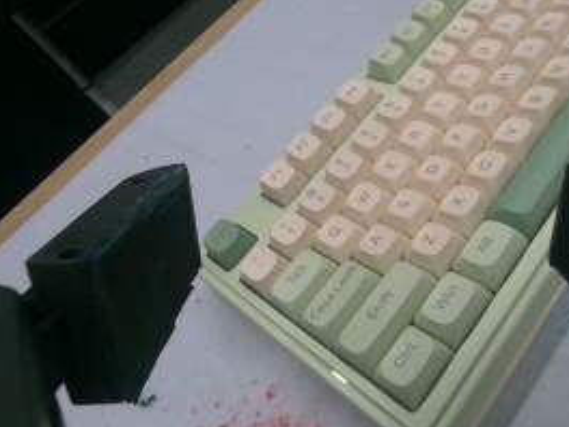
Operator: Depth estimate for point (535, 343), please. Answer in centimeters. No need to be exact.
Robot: 15 centimeters.
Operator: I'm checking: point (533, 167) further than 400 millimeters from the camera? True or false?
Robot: False.
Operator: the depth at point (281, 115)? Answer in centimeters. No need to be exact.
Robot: 33 centimeters.
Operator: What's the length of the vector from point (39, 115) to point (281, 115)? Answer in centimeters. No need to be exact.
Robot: 151 centimeters.
